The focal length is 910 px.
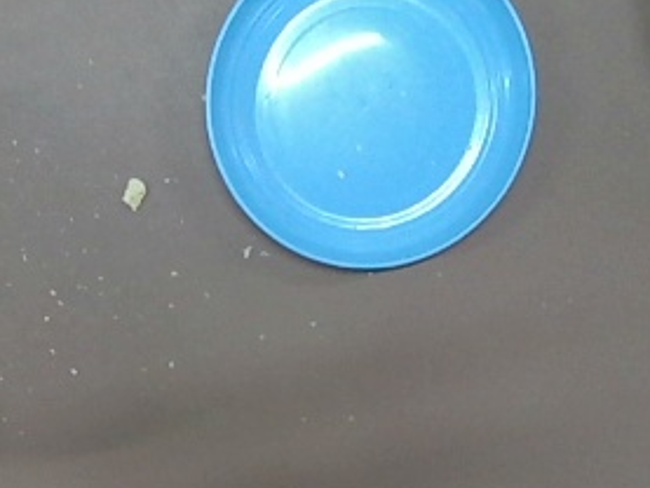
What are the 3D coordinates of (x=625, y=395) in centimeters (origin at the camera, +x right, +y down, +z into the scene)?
(20.1, 10.3, 62.5)

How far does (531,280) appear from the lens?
0.613 meters

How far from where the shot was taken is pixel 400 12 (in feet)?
1.904

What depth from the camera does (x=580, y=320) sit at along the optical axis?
0.618 metres

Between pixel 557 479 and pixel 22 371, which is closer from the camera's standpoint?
pixel 22 371

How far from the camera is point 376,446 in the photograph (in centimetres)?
61.2

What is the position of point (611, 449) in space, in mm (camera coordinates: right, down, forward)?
(194, 141, 627)

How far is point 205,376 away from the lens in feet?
1.961

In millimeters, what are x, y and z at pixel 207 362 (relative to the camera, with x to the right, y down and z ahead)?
(-78, 79, 597)

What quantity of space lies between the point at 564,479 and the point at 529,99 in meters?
0.255

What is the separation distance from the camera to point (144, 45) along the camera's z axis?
0.577 meters

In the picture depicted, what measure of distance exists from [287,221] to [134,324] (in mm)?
121

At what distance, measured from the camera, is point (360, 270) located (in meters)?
0.601

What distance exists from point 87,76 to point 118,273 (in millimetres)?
125

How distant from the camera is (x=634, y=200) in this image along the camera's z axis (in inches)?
24.20

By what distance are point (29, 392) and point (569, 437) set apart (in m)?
0.366

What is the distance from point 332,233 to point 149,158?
12.6cm

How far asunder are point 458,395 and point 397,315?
69 mm

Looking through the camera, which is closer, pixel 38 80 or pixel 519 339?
pixel 38 80

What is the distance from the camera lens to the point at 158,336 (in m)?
0.593
